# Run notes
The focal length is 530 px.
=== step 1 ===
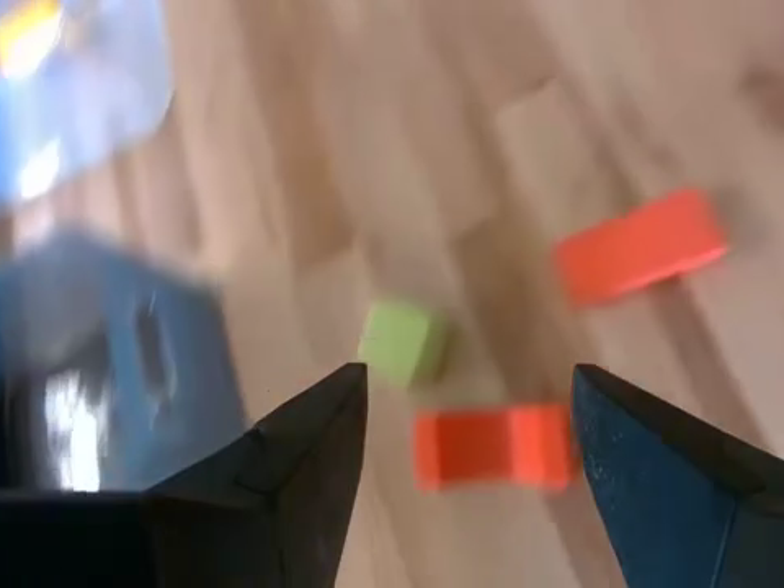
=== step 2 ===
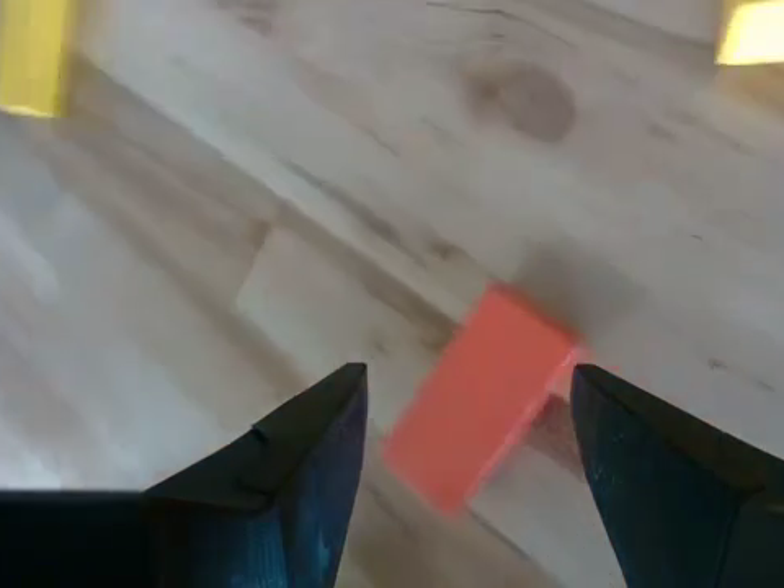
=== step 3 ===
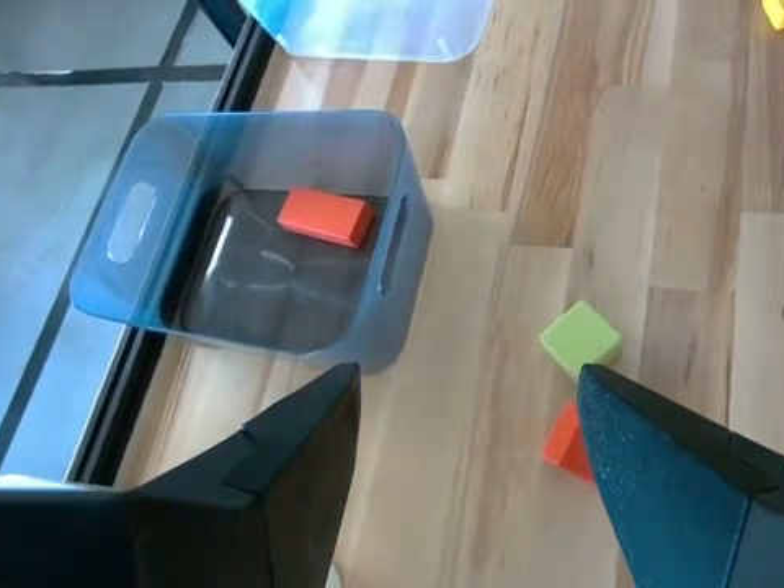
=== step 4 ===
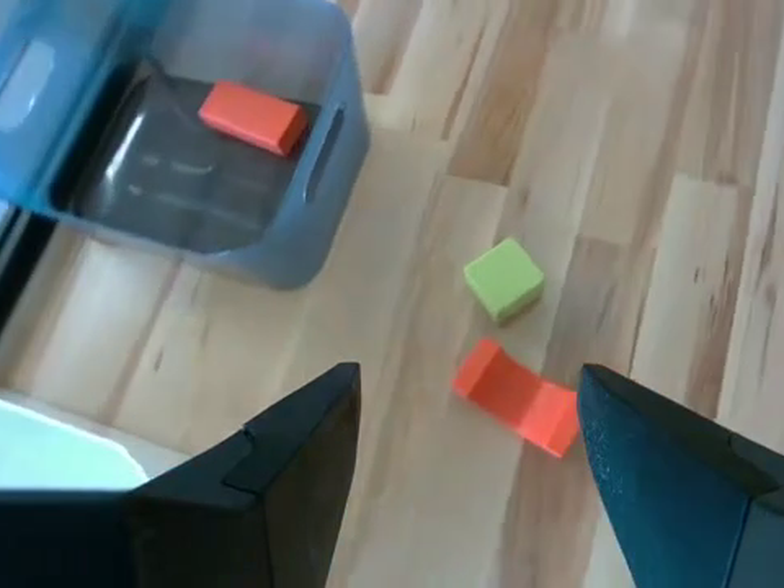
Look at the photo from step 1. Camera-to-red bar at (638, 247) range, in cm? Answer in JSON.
{"result_cm": 21.1}
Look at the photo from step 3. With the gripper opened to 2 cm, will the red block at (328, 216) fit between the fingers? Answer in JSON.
{"result": false}
